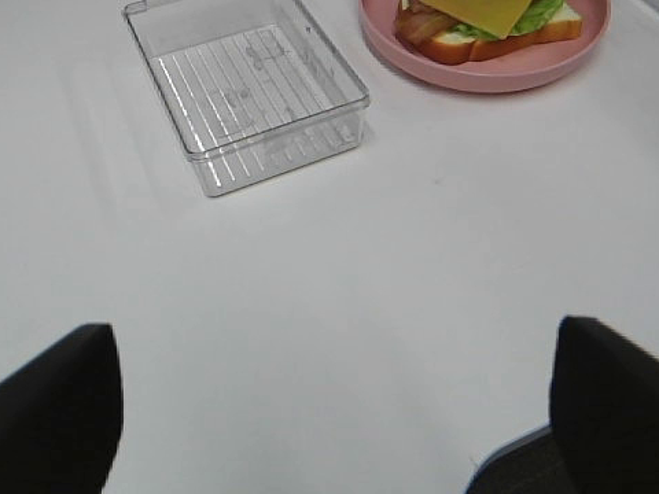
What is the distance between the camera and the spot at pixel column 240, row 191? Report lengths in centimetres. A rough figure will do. Around 48 centimetres.
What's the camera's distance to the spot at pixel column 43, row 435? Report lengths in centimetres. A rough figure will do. Somewhere near 9 centimetres.
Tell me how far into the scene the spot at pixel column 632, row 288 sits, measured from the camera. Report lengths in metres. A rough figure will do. 0.42 metres.
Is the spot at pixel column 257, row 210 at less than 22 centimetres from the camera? No
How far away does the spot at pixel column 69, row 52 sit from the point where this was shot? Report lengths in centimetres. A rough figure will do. Looks like 58 centimetres.
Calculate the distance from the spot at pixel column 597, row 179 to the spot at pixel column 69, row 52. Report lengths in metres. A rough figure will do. Around 0.44 metres.
